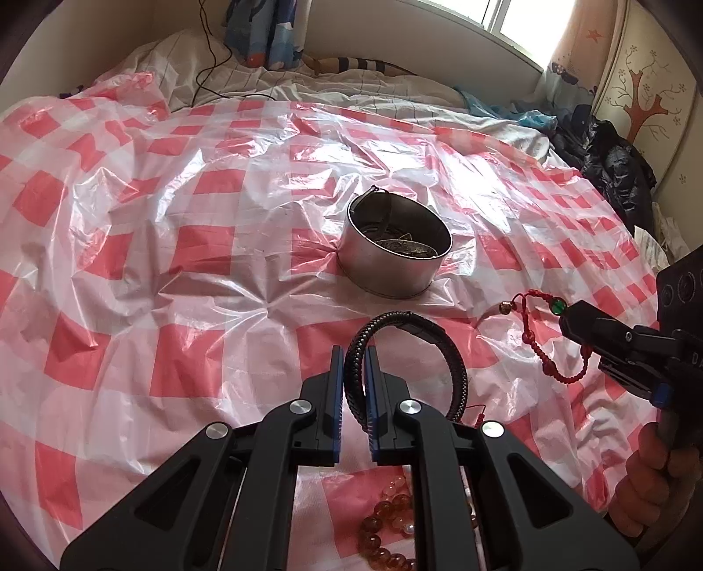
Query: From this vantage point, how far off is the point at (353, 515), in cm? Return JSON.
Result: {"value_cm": 11.2}
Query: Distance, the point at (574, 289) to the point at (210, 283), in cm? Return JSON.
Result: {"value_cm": 46.4}
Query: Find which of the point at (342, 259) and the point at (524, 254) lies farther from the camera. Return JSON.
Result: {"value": "point at (524, 254)"}
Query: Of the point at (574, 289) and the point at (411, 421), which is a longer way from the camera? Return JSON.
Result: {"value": "point at (574, 289)"}
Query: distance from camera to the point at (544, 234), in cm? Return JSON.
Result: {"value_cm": 36.9}
